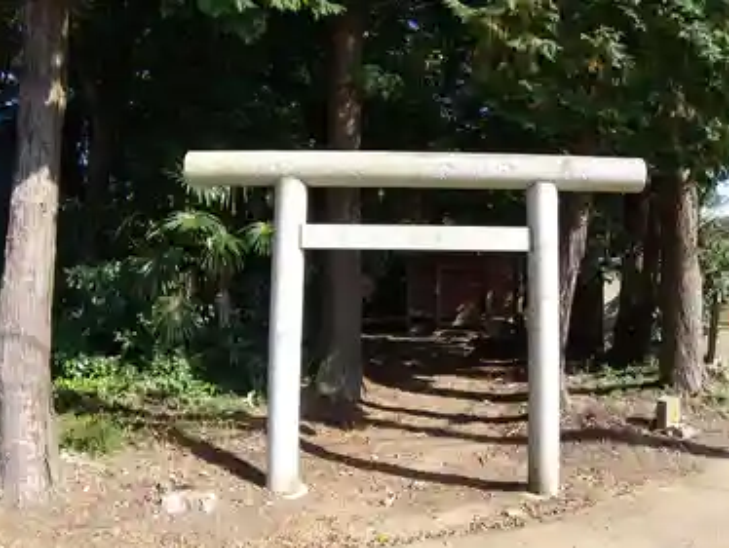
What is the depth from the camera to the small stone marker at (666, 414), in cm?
1043.0
